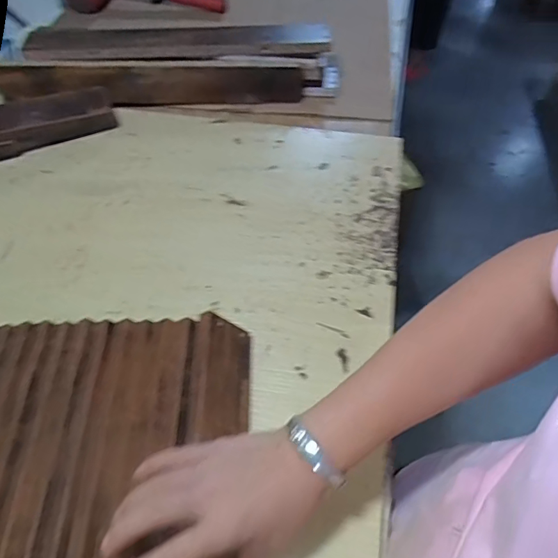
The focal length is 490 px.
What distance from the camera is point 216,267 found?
22.95 inches

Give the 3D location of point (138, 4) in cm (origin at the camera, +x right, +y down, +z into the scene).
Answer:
(-28.7, -56.1, 100.0)

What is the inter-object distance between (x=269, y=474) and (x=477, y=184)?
2011 mm

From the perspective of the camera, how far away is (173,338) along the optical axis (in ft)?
1.527

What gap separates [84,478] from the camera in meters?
0.396

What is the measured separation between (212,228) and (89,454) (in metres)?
0.310

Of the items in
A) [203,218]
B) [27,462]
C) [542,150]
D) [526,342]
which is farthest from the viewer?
[542,150]

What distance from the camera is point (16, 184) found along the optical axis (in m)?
0.666

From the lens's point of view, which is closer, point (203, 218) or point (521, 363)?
point (521, 363)

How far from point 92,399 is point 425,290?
1498 millimetres

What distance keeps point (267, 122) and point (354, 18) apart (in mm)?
341

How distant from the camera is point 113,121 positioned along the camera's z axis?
73.5 centimetres

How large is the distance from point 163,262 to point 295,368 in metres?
0.211

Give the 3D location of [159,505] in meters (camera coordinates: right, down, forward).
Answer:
(-0.082, 0.156, 0.336)

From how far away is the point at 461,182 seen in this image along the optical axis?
6.809ft

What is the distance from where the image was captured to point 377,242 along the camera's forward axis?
606 millimetres

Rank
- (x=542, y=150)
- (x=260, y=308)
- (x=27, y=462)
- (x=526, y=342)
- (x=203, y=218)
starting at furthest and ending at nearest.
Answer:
(x=542, y=150) → (x=203, y=218) → (x=260, y=308) → (x=27, y=462) → (x=526, y=342)

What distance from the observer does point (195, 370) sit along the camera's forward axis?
1.468 ft

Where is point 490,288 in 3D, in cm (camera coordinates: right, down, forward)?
(14.1, 0.7, 32.6)

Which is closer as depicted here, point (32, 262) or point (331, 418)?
point (331, 418)

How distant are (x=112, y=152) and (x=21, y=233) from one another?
0.175m

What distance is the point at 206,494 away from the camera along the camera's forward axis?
0.343 m

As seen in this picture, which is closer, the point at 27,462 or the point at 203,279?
the point at 27,462
